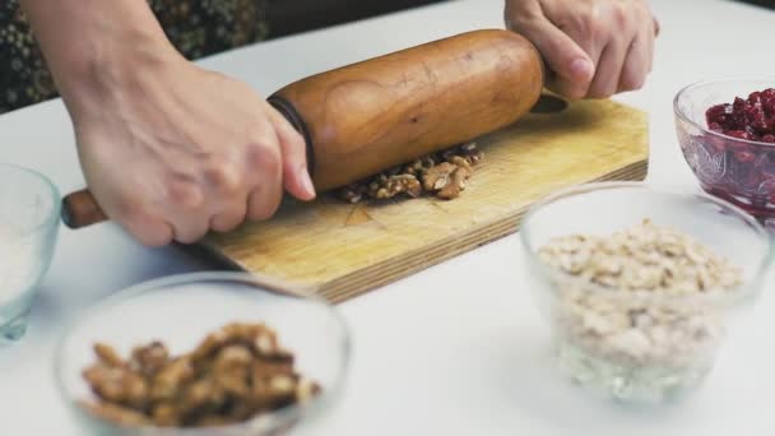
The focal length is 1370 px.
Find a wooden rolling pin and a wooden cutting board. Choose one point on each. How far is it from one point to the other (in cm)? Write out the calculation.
Wooden rolling pin: pixel (395, 106), depth ≈ 77.0 cm
Wooden cutting board: pixel (437, 223), depth ≈ 74.8 cm
Offset in the image plane ≈ 7.0 cm
Depth offset = 77.0 - 74.8 = 2.2 cm
Total distance = sqrt(offset in the image plane^2 + depth offset^2) = sqrt(7.0^2 + 2.2^2) = 7.3 cm
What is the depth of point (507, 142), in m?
0.852
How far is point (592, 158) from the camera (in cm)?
82.8
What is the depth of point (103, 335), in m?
0.593
